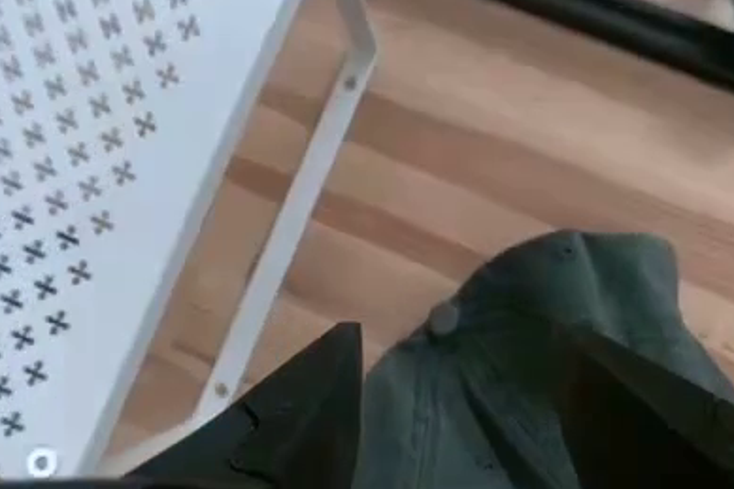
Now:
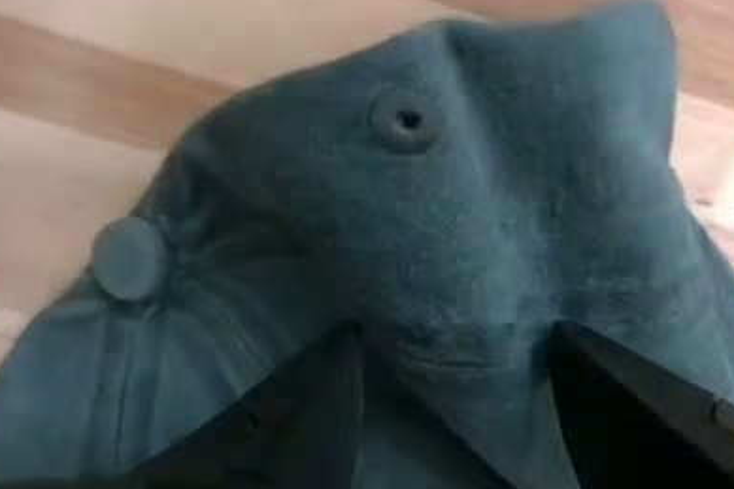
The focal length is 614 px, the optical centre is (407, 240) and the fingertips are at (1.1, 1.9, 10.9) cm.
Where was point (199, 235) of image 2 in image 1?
[474, 311]
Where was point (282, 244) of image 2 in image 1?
[508, 323]
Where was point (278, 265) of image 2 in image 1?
[503, 335]
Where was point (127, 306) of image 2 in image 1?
[435, 342]
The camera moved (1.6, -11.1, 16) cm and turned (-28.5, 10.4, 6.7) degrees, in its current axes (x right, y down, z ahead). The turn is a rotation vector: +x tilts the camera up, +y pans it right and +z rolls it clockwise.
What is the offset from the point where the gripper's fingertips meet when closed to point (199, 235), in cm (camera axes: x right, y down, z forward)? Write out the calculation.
Match in image 1: (474, 311)
Lens distortion: small
Corrected for the turn = (474, 311) rotated by (28.5, -10.4, -6.7) degrees = (350, -9)
Shift in y = -9 - 235 = -244 px
Pixels from centre = -9 - 240 = -249 px
Depth = (focal length * move down - pixels from centre * move ahead) / shift = (614 * (-11.1) - (-249) * 16) / (-244) = (-6815.4 - (-3984)) / (-244) = -2831.4 / (-244) = 11.6 cm
Right of the camera = (x - centre x) * depth / focal length = (199 - 407) * 11.6 / 614 = -3.9 cm
Down from the camera = (y - centre y) * depth / focal length = (235 - 240) * 11.6 / 614 = -0.1 cm
Offset = (right, down, depth) - fingertips = (-3.9, -0.1, 11.6) - (1.1, 1.9, 10.9) = (-5.0, -2.0, 0.7) cm
Would the fingertips close on that exact spot? no
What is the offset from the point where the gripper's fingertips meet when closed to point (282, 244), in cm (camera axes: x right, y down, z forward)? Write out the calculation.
Match in image 1: (508, 323)
Lens distortion: small
Corrected for the turn = (508, 323) rotated by (28.5, -10.4, -6.7) degrees = (387, 1)
Shift in y = 1 - 244 = -243 px
Pixels from centre = 1 - 240 = -239 px
Depth = (focal length * move down - pixels from centre * move ahead) / shift = (614 * (-11.1) - (-239) * 16) / (-243) = (-6815.4 - (-3824)) / (-243) = -2991.4 / (-243) = 12.3 cm
Right of the camera = (x - centre x) * depth / focal length = (282 - 407) * 12.3 / 614 = -2.5 cm
Down from the camera = (y - centre y) * depth / focal length = (244 - 240) * 12.3 / 614 = 0.1 cm
Offset = (right, down, depth) - fingertips = (-2.5, 0.1, 12.3) - (1.1, 1.9, 10.9) = (-3.6, -1.8, 1.4) cm
Would the fingertips close on that exact spot? no
